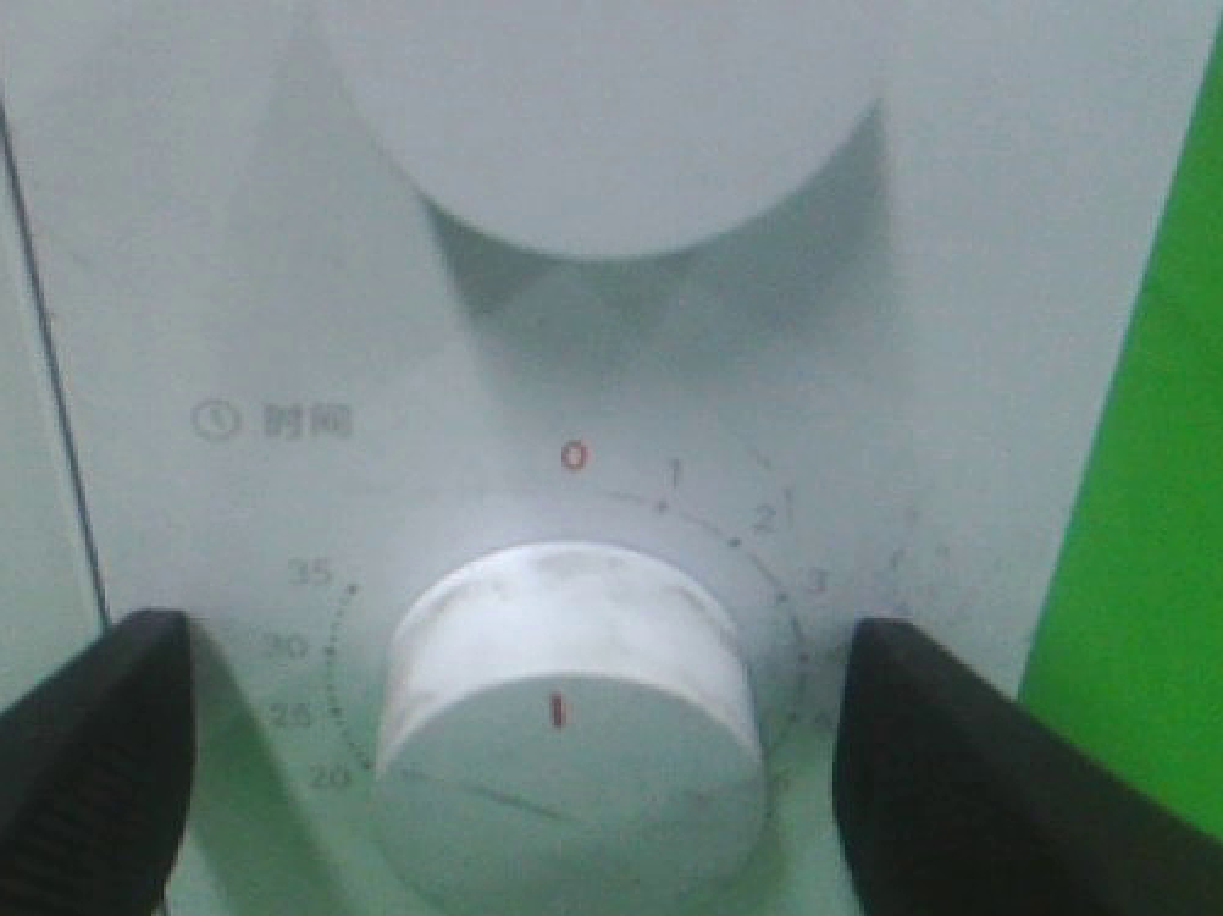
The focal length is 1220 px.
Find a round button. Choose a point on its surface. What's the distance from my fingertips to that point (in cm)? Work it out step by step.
Where the fingertips would meet: pixel (524, 701), depth: about 12.0 cm
Round button: pixel (606, 45), depth: about 7.7 cm
Forward = object depth - fingertip depth = 7.7 - 12.0 = -4.3 cm
Right of the fingertips: about 0.5 cm
Down from the fingertips: about -5.3 cm
Total distance = sqrt(forward^2 + right^2 + down^2) = sqrt((-4.3)^2 + 0.5^2 + (-5.3)^2) = 6.8 cm
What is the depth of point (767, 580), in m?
0.118
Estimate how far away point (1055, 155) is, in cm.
9.8
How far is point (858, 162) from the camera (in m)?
0.098
